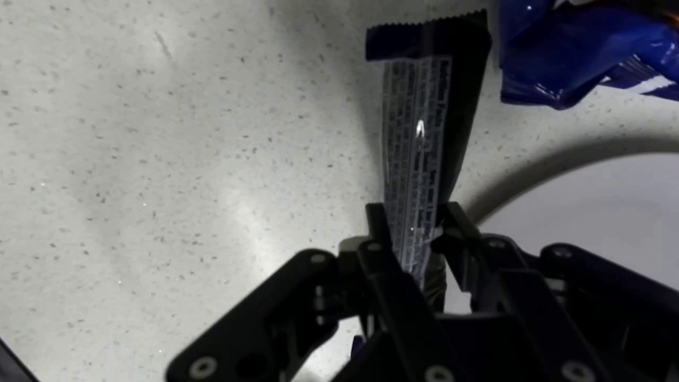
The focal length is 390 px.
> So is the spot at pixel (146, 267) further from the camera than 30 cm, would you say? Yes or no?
no
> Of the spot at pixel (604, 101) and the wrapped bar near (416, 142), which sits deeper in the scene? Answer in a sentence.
Comparing the spot at pixel (604, 101) with the wrapped bar near (416, 142), the object at greater depth is the spot at pixel (604, 101).
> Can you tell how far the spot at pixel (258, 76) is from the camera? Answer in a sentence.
The z-distance from the camera to the spot at pixel (258, 76) is 18.8 cm.
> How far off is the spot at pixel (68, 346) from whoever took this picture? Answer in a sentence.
The spot at pixel (68, 346) appears at a camera distance of 23.1 cm.
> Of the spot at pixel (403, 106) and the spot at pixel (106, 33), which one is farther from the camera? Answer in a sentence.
Depth comparison of the spot at pixel (106, 33) and the spot at pixel (403, 106): the farther is the spot at pixel (106, 33).
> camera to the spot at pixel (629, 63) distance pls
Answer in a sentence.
In camera coordinates, the spot at pixel (629, 63) has a depth of 17.4 cm.
